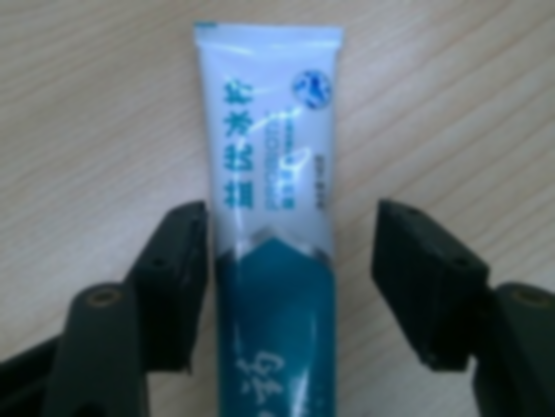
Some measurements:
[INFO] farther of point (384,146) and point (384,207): Point (384,146)
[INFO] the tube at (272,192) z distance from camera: 11 centimetres
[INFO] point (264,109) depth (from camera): 11 centimetres
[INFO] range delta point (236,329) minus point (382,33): -3 centimetres
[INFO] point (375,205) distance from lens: 13 centimetres
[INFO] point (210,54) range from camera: 11 centimetres
